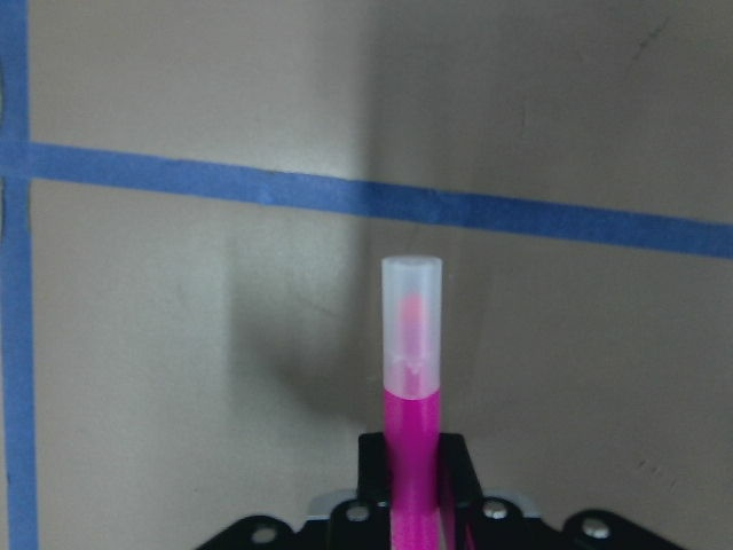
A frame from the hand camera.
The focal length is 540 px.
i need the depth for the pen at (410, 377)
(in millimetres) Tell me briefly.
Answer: The depth of the pen at (410, 377) is 143 millimetres.
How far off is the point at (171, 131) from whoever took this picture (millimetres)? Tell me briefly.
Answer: In this image, the depth of the point at (171, 131) is roughly 150 millimetres.
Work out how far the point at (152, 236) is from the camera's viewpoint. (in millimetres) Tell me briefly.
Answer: The estimated depth of the point at (152, 236) from the camera is 159 millimetres.
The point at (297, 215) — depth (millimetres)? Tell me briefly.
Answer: The point at (297, 215) lies at roughly 157 millimetres from the camera.
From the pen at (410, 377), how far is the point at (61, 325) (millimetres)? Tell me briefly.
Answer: The estimated distance from the point at (61, 325) to the pen at (410, 377) is 110 millimetres.
